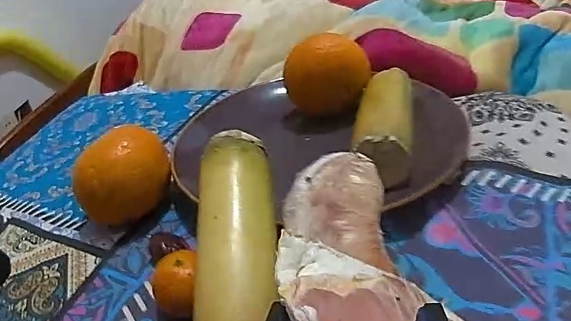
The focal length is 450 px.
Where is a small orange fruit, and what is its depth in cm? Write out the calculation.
Pixel: (327, 67)
Endpoints: (285, 86), (369, 61)
Span in the image = sqrt((369 - 285)^2 + (86 - 61)^2) = 88 px
Real span ≈ 6.3 cm
Depth = focal length * real span / span in the image = 450 * 6.3 / 88 = 32.2 cm
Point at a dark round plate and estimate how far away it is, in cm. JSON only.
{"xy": [294, 139], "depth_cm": 31.4}
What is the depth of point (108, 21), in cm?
142.3
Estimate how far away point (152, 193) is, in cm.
24.9
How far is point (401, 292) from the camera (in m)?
0.127
